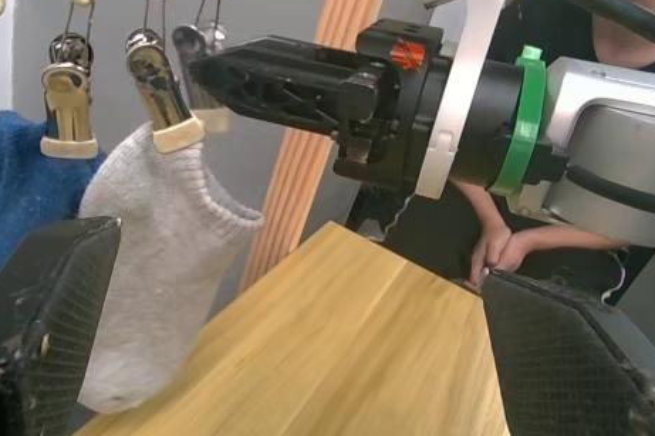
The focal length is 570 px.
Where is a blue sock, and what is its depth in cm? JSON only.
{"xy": [19, 189], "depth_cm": 22.5}
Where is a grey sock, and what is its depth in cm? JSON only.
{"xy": [186, 227], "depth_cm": 24.9}
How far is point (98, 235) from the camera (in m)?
0.090
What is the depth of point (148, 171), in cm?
22.7
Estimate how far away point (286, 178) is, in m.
0.557
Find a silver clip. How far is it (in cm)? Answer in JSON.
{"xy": [70, 138], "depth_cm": 21.3}
